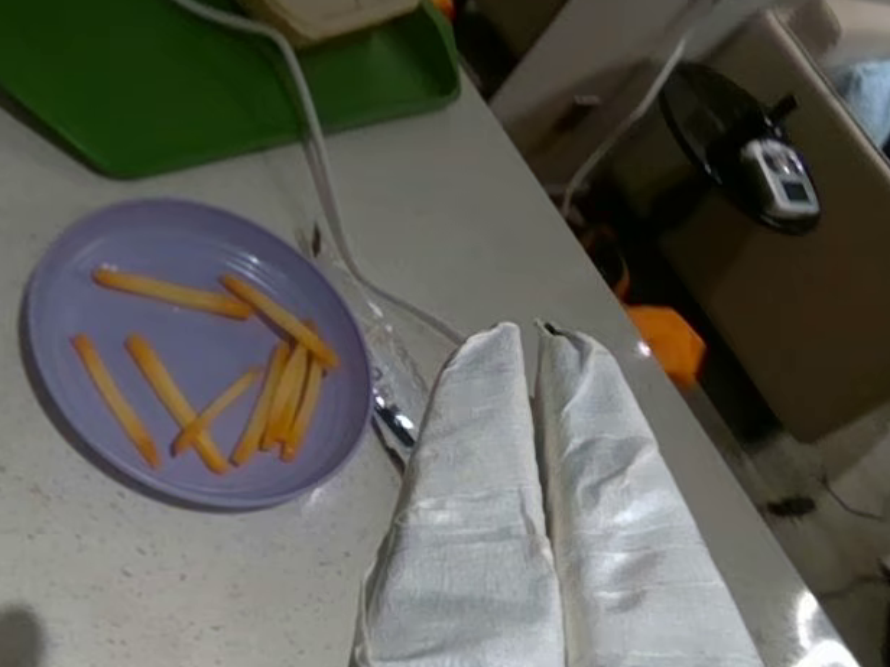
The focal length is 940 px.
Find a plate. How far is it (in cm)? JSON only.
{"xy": [87, 292], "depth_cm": 48.6}
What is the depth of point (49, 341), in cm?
45.8
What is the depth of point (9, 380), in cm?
45.8
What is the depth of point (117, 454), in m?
0.445
